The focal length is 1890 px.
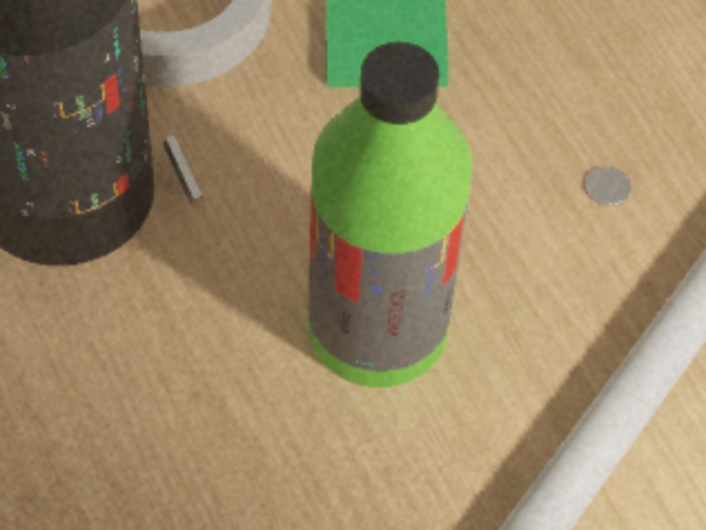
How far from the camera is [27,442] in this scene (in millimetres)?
835

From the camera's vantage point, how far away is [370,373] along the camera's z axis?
2.776 ft

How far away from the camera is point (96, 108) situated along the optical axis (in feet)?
2.628

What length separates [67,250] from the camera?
87.6 centimetres

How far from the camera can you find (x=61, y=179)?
2.720 ft

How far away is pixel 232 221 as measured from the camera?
0.904 m

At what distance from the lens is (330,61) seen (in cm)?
94.8
